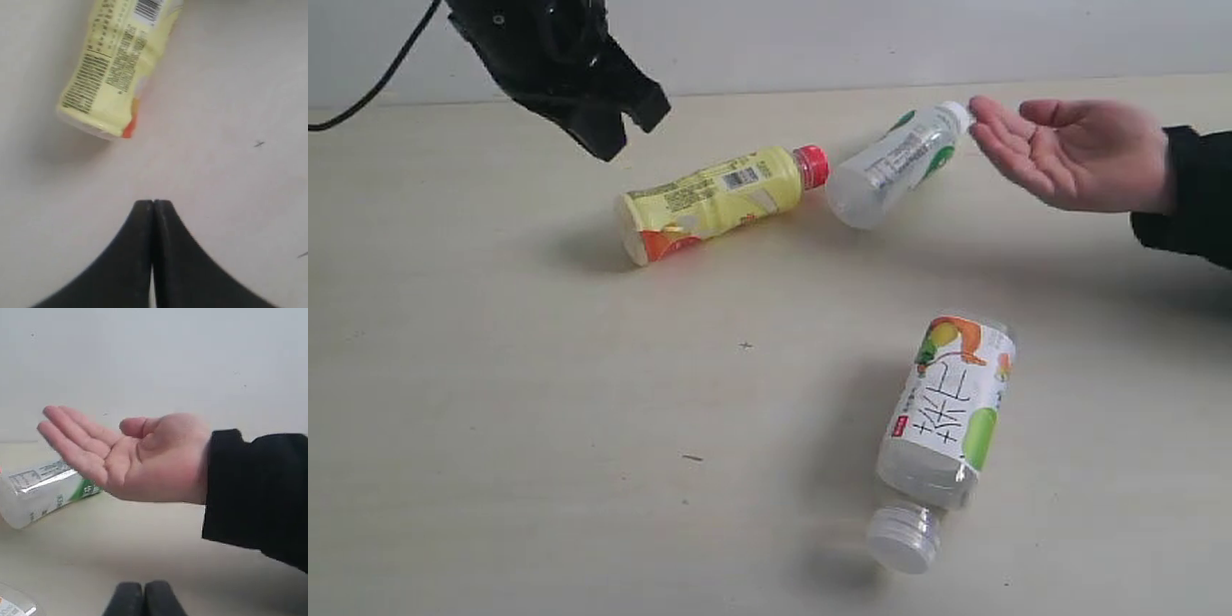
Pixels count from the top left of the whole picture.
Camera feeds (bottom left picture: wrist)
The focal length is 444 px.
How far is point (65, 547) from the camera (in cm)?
47.4
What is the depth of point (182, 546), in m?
0.463
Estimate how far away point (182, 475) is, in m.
0.317
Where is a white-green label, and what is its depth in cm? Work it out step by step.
Position in the image: (41, 492)
Edge pixels: (44, 465), (62, 505)
Span in pixels = √((62 − 44)² + (505 − 465)²) = 44 px
Actual span ≈ 5.1 cm
Depth = focal length × actual span ÷ span in pixels = 444 × 5.1 ÷ 44 = 51.5 cm
